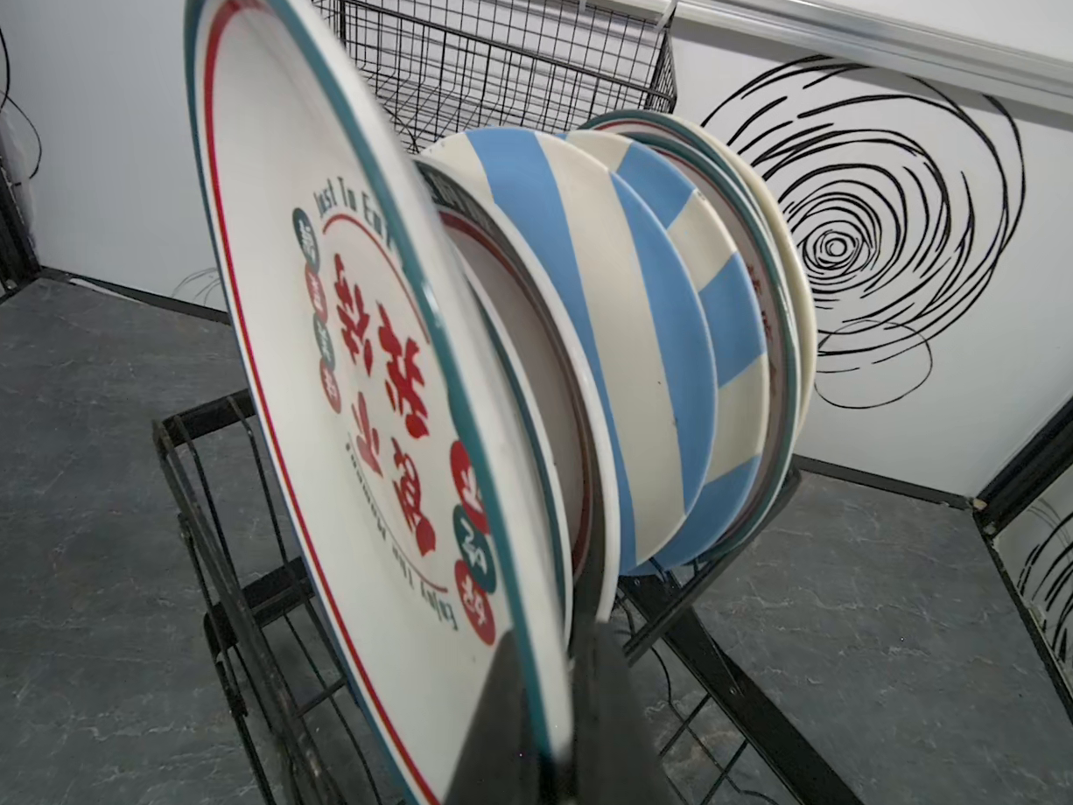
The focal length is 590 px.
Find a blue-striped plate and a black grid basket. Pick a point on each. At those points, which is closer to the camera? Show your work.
Blue-striped plate: pixel (592, 229), depth ~ 22.6 cm
Black grid basket: pixel (475, 51), depth ~ 49.1 cm
Compare the depths: 22.6 < 49.1
Answer: blue-striped plate
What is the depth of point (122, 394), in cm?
58.4
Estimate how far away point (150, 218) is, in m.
0.68
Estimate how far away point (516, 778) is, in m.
0.06
